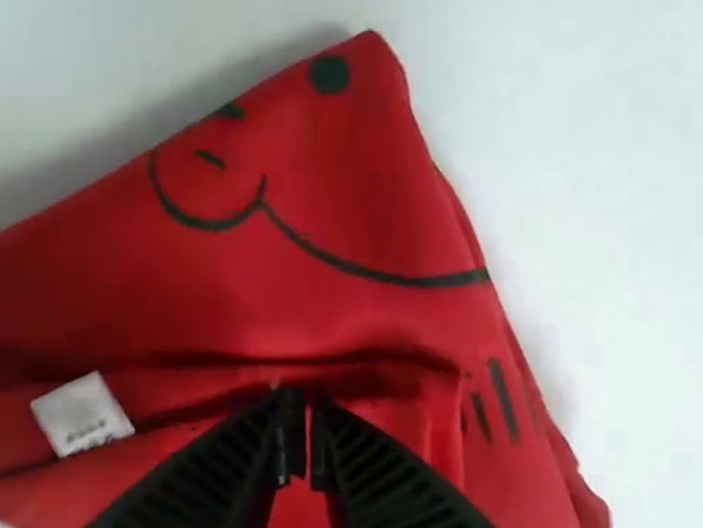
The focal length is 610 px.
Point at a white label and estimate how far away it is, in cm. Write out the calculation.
Position in the image: (82, 415)
Opposite edges: (47, 435), (117, 400)
Span in the image = √((117 - 47)² + (435 - 400)²) = 78 px
Physical span ≈ 1.8 cm
Depth = focal length × physical span / span in the image = 610 × 1.8 / 78 = 14.1 cm
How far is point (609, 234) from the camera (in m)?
0.176
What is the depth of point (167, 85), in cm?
15.9
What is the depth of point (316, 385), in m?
0.148
